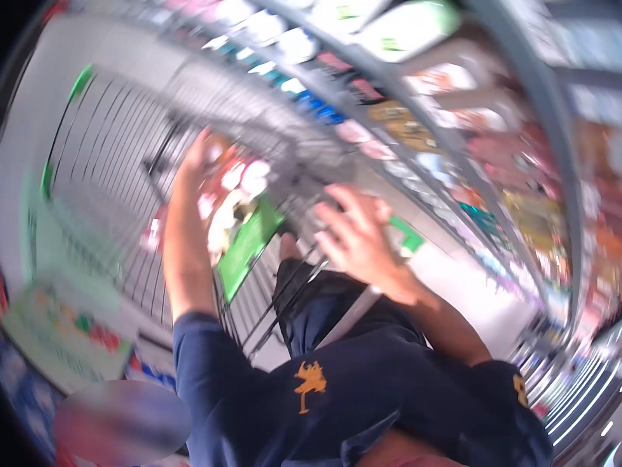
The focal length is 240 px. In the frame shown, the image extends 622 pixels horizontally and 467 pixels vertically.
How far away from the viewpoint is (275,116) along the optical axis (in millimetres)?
1018

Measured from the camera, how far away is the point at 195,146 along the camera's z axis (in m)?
0.45

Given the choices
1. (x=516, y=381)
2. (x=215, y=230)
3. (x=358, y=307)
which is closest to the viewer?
(x=516, y=381)

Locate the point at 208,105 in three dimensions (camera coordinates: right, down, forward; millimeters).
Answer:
(-499, -594, 940)

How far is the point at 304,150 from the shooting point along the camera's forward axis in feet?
3.72

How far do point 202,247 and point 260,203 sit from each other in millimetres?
286

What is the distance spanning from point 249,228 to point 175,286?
1.135 feet

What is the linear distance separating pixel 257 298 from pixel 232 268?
19.7 centimetres

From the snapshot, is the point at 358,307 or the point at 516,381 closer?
the point at 516,381

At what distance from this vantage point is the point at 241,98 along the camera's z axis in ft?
3.22

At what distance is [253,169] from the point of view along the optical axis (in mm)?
571

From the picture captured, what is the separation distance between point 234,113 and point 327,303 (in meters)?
0.95

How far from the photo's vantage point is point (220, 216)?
0.62 m

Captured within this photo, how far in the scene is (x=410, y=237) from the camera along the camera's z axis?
364 millimetres

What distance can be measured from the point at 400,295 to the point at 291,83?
77.4 cm

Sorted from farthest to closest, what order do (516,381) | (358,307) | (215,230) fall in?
(215,230)
(358,307)
(516,381)

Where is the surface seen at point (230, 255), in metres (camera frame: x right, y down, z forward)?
(-0.223, 0.059, 0.637)

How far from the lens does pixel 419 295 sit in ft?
1.06

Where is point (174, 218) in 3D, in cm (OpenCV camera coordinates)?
(-22.6, -2.4, 34.8)

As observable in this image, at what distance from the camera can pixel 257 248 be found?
55.3 cm

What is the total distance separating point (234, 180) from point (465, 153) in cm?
58.2
